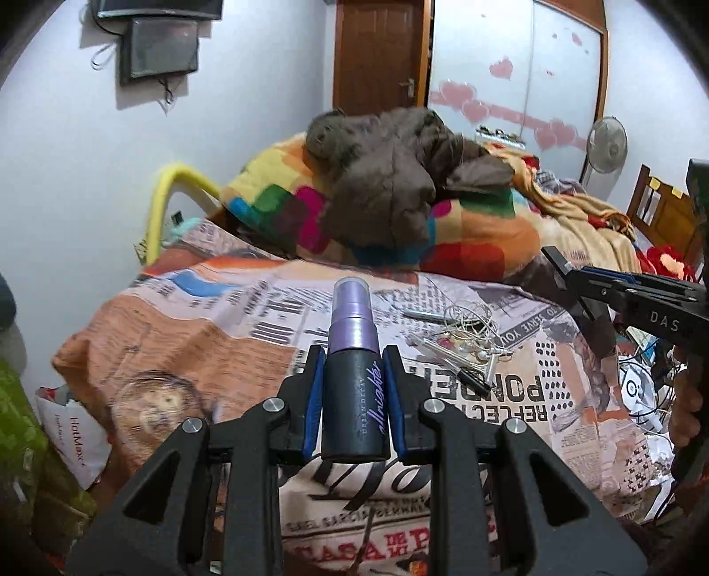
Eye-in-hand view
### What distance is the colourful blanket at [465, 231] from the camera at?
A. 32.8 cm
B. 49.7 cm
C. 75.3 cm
B.

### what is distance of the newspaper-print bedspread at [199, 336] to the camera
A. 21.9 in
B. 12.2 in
B.

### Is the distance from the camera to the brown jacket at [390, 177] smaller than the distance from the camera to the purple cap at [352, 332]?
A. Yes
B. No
B.

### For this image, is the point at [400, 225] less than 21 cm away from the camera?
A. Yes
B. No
B.

